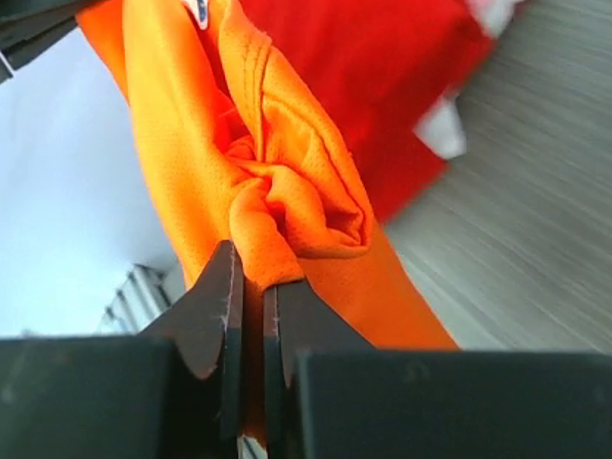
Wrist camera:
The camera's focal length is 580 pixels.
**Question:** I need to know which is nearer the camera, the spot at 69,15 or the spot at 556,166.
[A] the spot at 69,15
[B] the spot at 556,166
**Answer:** A

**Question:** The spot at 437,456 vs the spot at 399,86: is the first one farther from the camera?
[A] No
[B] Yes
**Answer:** A

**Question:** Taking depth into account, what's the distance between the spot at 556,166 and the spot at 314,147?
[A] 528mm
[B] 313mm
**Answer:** B

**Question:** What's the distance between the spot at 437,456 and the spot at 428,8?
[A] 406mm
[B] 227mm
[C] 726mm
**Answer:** A

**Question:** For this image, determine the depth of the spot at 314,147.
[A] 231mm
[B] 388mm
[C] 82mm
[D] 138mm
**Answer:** D

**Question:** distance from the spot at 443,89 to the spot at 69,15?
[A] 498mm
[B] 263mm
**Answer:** B

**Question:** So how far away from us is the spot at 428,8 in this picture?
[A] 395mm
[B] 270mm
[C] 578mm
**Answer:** A

